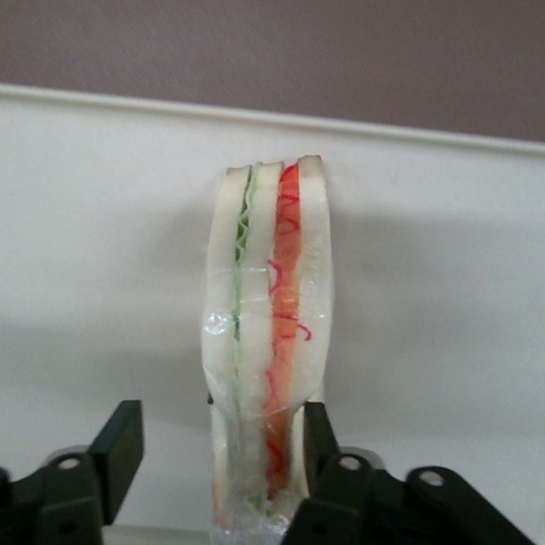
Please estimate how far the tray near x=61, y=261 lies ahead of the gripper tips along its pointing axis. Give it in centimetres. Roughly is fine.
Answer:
7 cm along the approach axis.
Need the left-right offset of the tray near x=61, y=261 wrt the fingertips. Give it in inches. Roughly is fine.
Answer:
That's 3 in to the left.
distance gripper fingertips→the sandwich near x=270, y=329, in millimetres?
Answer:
About 39 mm straight-line.
